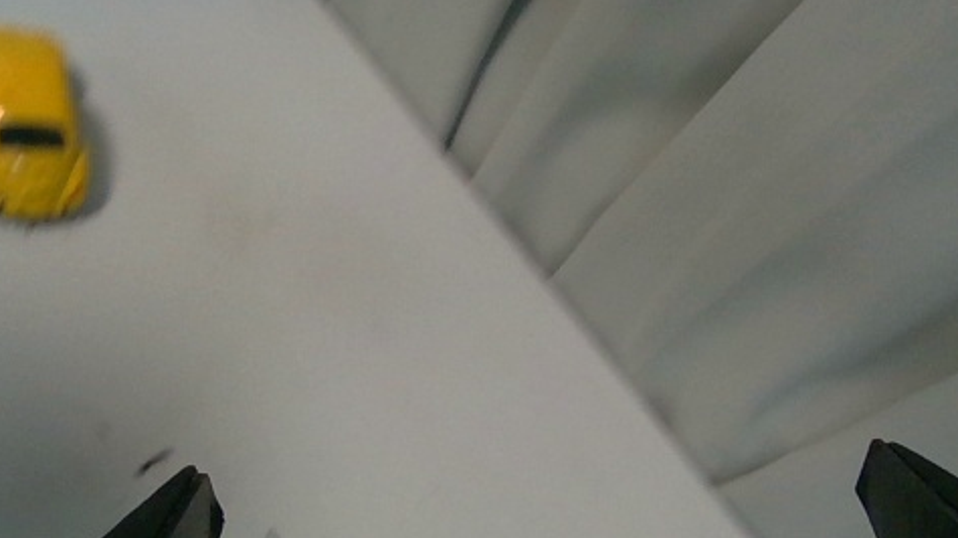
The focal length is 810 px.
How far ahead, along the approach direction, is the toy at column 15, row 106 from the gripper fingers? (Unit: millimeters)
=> About 246mm.
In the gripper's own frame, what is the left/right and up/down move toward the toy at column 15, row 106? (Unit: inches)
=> It's 7.2in left and 1.1in down in the gripper's frame.
